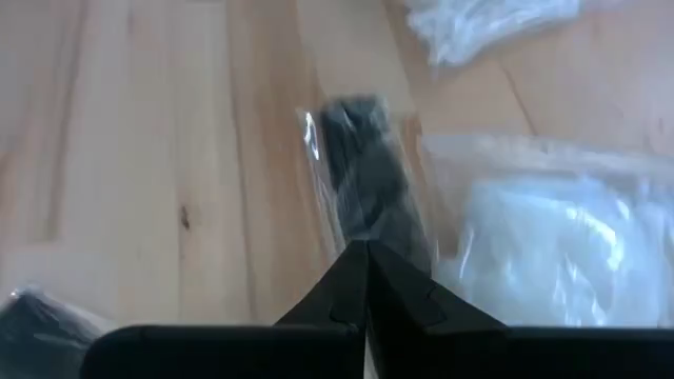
To widen the gap between the wrapped dark grey stick at (363,227) and the white packet at (558,253) by moving only the wrapped dark grey stick at (363,227), should it be shoved left or right in the image?
(1) right
(2) left
Answer: (2)
Which image direction, left or right, takes a centred tool away from the white packet at (558,253)?
(1) right
(2) left
Answer: (2)
